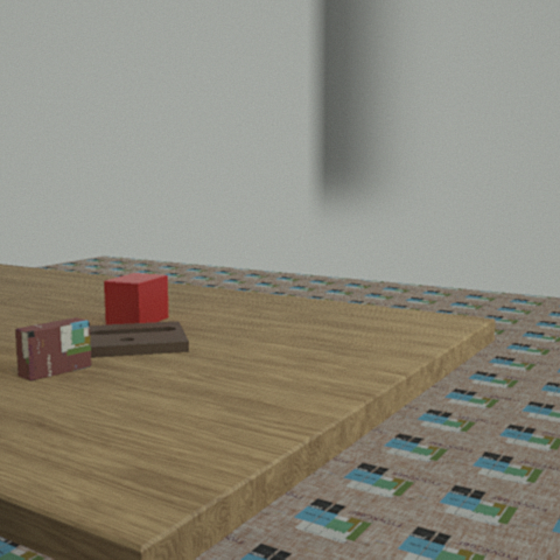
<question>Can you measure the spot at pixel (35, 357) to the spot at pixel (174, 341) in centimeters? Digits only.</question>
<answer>15.3</answer>
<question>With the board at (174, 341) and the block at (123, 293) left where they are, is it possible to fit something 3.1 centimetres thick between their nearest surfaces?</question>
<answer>no</answer>
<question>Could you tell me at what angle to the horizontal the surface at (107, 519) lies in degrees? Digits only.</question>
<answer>0</answer>
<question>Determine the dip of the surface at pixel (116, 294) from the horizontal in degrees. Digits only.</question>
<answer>90</answer>
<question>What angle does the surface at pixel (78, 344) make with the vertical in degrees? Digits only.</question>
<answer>0</answer>
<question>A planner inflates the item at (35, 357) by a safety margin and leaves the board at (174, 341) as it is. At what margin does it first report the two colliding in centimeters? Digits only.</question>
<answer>1.4</answer>
